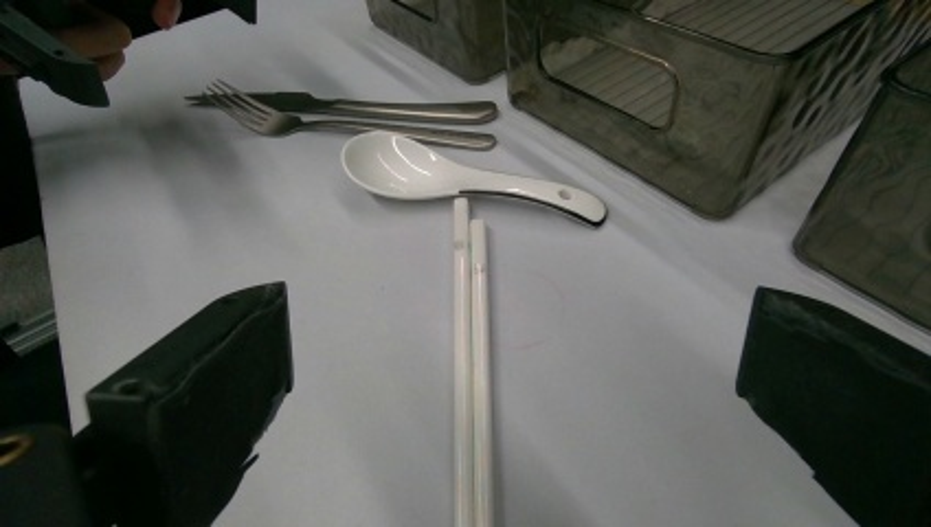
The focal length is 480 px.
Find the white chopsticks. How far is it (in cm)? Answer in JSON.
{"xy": [473, 374], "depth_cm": 18.0}
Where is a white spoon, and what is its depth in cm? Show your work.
Location: (440, 176)
Edge pixels: (340, 155), (605, 208)
Span in the image = sqrt((605 - 340)^2 + (208 - 155)^2) = 270 px
Actual span: about 13.4 cm
Depth = focal length * actual span / span in the image = 480 * 13.4 / 270 = 23.8 cm
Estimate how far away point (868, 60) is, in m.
0.20
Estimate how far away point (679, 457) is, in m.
0.15
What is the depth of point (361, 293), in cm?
21.3
